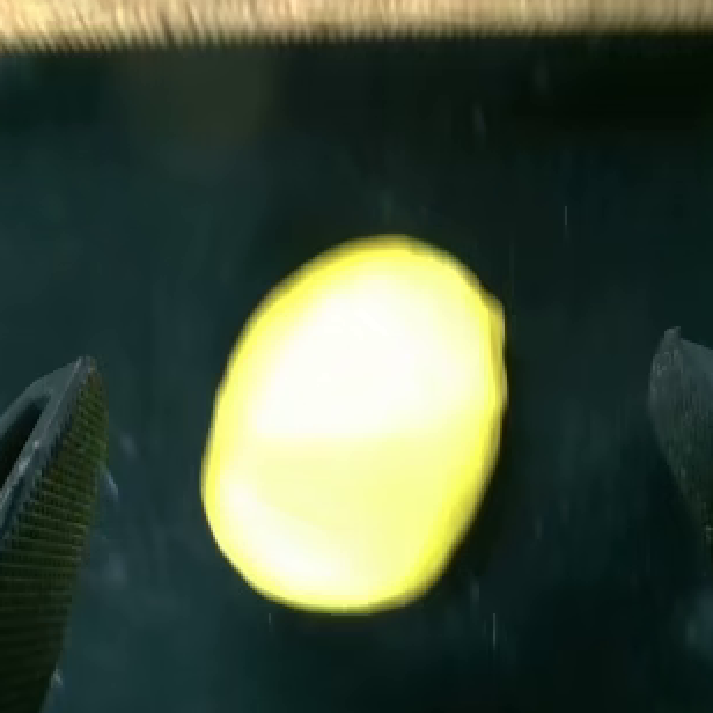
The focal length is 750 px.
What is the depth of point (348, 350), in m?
0.141
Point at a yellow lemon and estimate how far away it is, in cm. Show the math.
Position in the image: (355, 438)
Endpoints: (224, 380), (492, 469)
Size in the image = sqrt((492 - 224)^2 + (469 - 380)^2) = 282 px
Actual size ≈ 5.5 cm
Distance = focal length * actual size / size in the image = 750 * 5.5 / 282 = 14.6 cm
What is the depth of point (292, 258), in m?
0.189
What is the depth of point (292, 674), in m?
0.197
